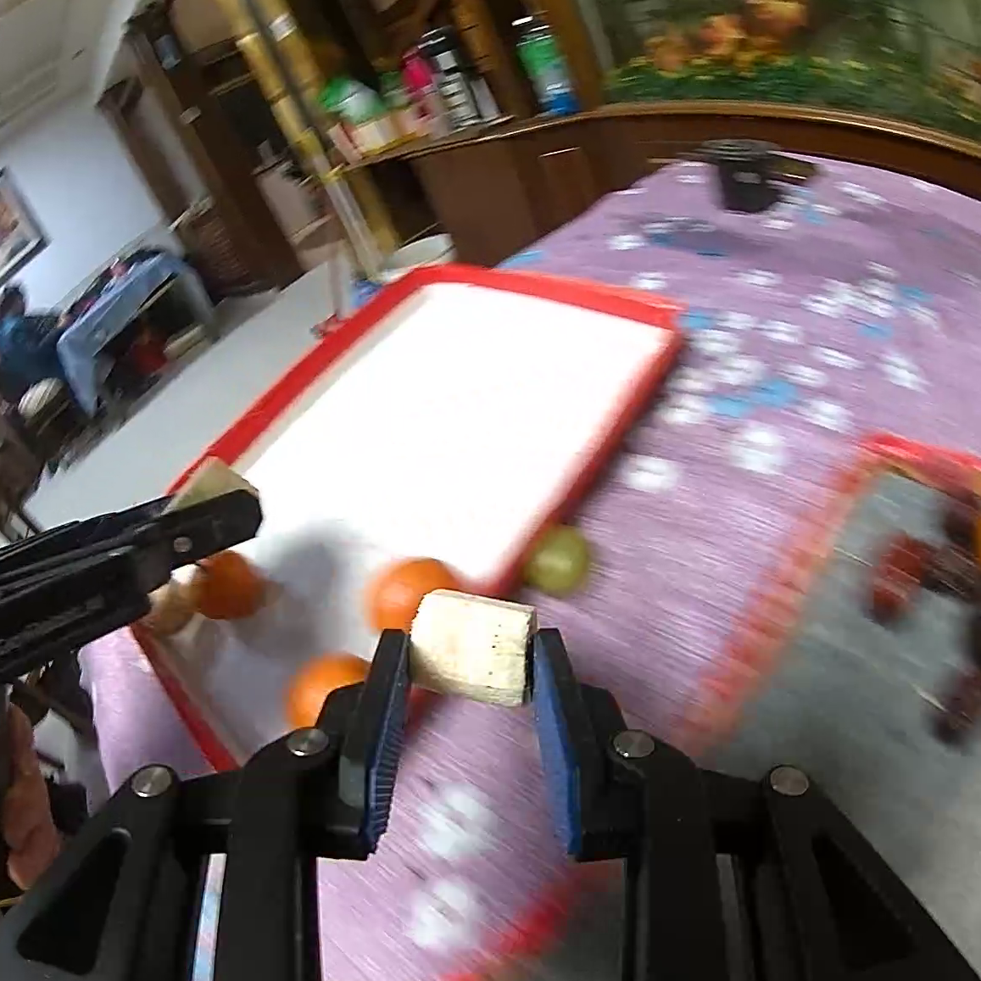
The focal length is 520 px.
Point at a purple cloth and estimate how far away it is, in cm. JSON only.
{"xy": [855, 355], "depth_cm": 21.2}
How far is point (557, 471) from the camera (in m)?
0.23
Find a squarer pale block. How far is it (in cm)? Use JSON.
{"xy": [473, 648], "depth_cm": 11.5}
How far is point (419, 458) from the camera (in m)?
0.26
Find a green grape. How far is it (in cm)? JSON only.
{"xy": [558, 559], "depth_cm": 18.1}
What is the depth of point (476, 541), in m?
0.22
